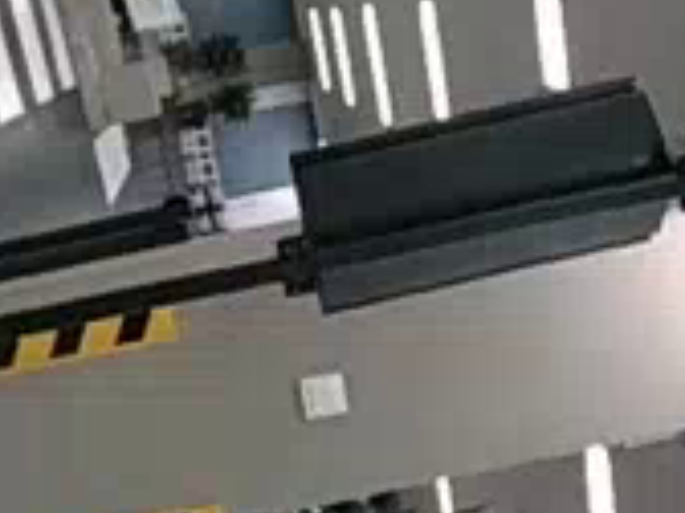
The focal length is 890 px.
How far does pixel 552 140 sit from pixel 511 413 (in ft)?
3.702

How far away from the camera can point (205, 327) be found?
246.6 centimetres

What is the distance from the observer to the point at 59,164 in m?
5.194

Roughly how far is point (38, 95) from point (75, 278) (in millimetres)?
2481

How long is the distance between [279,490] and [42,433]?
0.709 meters

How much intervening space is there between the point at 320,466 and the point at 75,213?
333.1 cm

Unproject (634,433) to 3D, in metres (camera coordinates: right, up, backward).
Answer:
(0.852, -0.525, -2.733)

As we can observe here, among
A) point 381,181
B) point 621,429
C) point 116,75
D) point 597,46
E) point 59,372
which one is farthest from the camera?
point 116,75

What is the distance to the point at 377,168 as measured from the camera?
1738 millimetres

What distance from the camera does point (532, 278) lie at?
8.454ft

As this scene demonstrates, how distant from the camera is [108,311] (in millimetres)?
1635

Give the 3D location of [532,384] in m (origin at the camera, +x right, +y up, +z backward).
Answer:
(0.540, -0.373, -2.650)

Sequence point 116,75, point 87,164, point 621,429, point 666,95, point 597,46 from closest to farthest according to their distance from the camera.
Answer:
point 621,429 < point 666,95 < point 597,46 < point 87,164 < point 116,75

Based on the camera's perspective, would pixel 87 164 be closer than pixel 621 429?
No

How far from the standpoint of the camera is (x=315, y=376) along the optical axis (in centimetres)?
254.6

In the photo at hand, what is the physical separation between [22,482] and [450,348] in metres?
1.299

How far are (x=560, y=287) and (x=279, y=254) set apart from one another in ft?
3.866

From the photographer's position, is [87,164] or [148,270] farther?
[87,164]

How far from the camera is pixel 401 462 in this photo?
2.646 metres

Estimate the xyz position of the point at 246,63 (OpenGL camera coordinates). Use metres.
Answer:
(-1.262, 2.514, -11.332)

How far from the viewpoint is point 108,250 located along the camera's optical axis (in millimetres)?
2396

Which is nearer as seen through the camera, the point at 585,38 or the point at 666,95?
the point at 666,95

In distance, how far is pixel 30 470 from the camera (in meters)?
2.481
